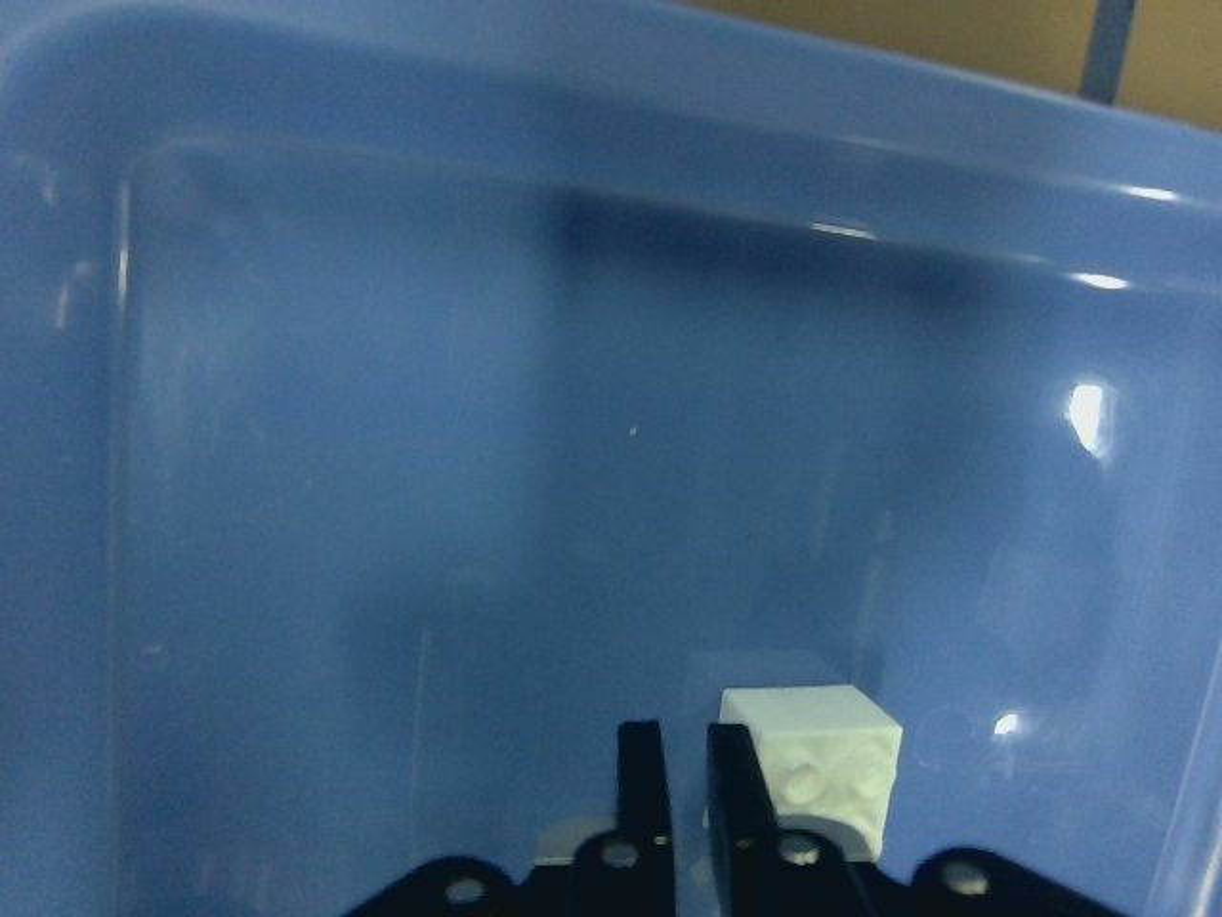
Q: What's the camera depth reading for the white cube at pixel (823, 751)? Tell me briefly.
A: Its depth is about 0.170 m.
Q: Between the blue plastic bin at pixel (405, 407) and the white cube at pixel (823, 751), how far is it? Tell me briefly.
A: 0.102 m
